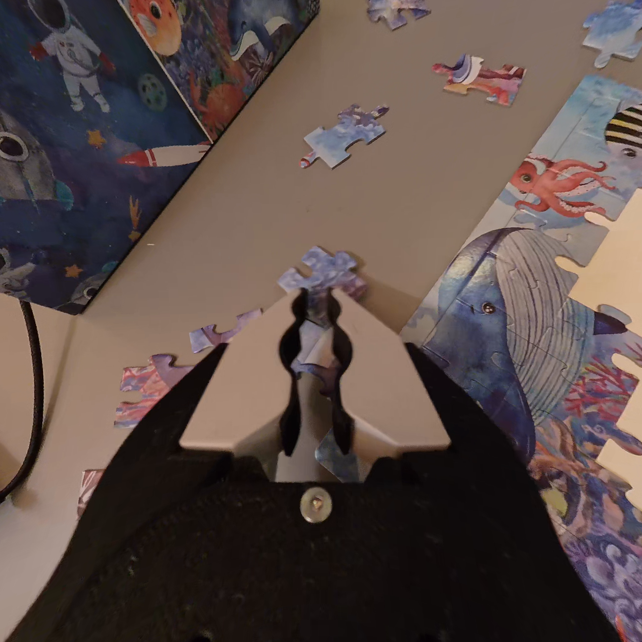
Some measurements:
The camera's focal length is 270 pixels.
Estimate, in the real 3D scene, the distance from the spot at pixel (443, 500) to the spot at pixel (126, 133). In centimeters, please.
21.9

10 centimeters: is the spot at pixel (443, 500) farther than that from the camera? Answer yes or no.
No.

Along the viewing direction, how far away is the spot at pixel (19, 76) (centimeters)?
11.5

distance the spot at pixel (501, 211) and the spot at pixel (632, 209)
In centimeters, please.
7.1

